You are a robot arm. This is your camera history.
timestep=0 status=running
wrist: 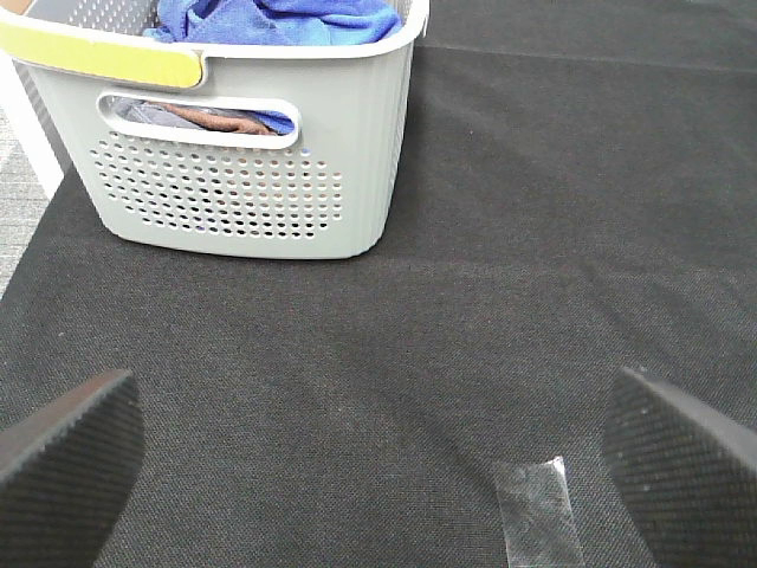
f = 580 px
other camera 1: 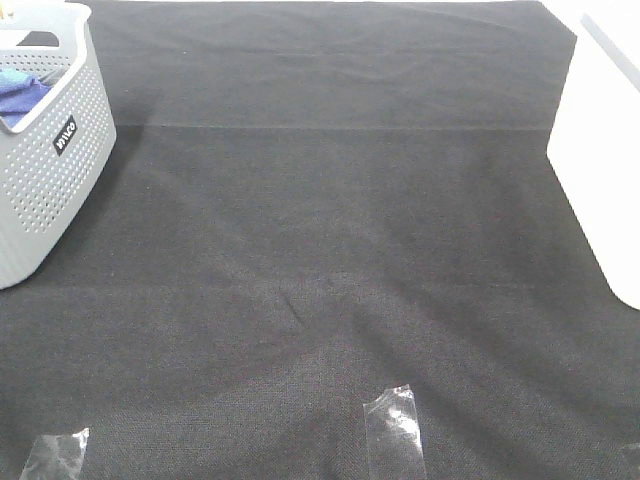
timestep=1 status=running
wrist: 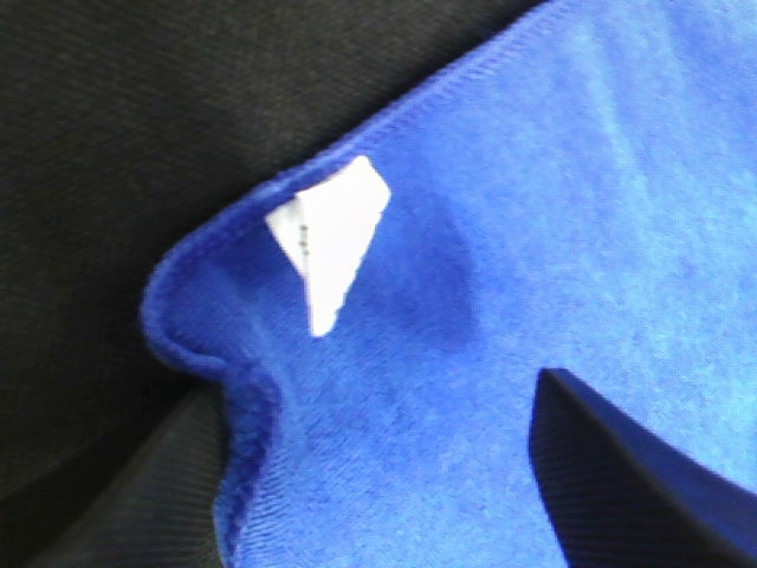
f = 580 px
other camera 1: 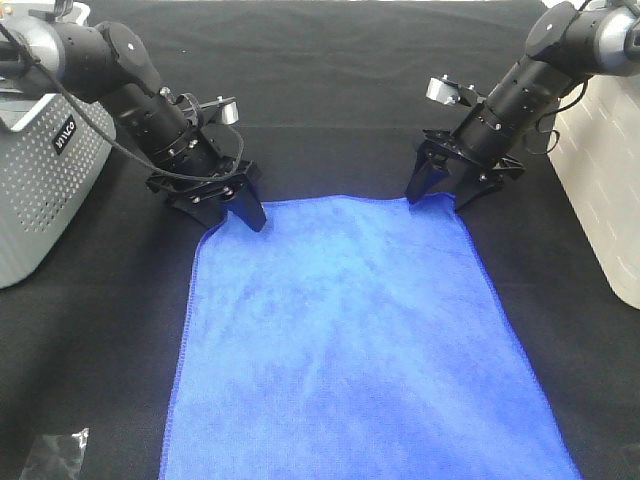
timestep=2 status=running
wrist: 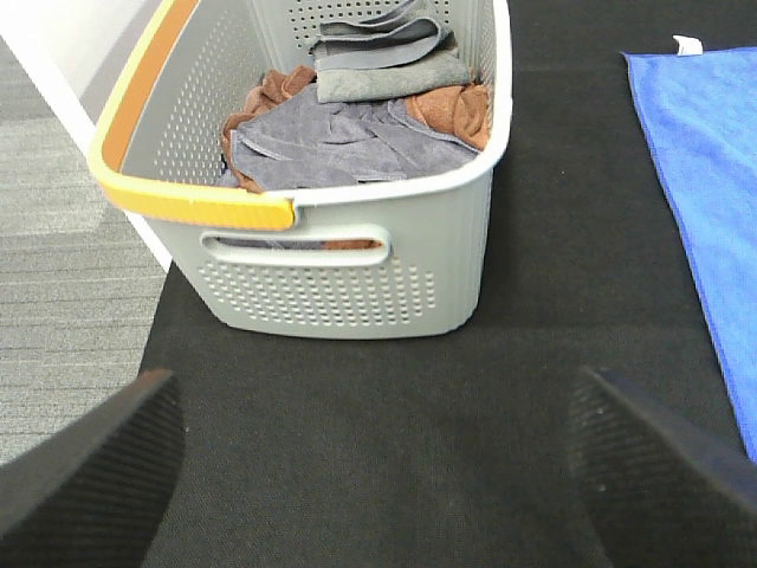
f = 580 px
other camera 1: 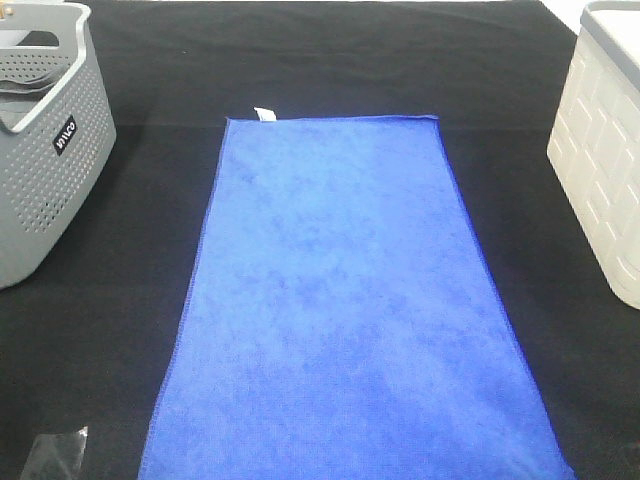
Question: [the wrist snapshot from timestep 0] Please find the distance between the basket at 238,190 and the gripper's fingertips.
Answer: 0.306 meters

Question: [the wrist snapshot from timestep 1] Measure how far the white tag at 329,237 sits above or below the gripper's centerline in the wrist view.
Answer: 0.033 meters up

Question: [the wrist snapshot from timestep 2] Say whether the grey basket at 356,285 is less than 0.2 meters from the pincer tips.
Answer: nope

